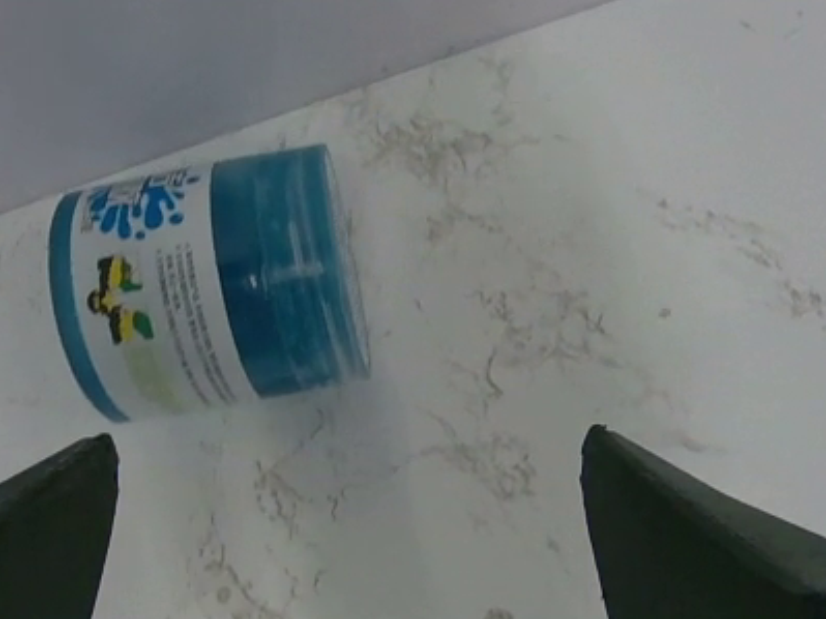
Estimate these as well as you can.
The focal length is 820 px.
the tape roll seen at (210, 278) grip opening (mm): 72
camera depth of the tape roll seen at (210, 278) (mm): 192
